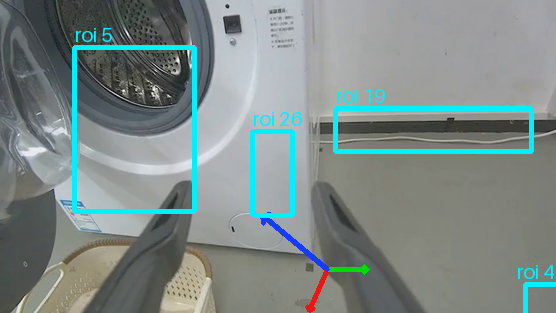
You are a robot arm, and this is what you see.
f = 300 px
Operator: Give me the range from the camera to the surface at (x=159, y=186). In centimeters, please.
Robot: 57.2
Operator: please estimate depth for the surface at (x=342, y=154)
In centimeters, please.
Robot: 97.0
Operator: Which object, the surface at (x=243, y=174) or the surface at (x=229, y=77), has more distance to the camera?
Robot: surface at (x=243, y=174)
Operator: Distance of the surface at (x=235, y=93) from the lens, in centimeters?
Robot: 45.3
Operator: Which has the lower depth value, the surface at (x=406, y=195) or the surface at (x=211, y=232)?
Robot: surface at (x=211, y=232)
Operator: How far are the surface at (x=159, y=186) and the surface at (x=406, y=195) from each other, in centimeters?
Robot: 60.5
